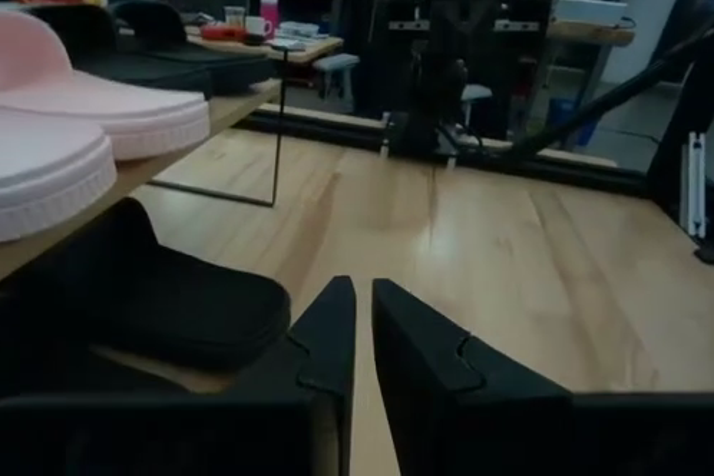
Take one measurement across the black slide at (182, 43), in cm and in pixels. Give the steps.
Actual span: about 14.8 cm
Edges: (112, 5), (255, 82)
Span in pixels = sqrt((255 - 112)^2 + (82 - 5)^2) = 162 px
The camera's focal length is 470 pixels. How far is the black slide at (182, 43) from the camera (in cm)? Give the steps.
Distance from the camera = focal length * actual span / span in pixels = 470 * 14.8 / 162 = 42.9 cm
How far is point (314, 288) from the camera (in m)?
0.421
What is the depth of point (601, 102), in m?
0.678
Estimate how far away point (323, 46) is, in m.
2.336
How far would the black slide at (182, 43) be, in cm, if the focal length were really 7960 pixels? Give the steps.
Distance from the camera = focal length * actual span / span in pixels = 7960 * 14.8 / 162 = 727.2 cm
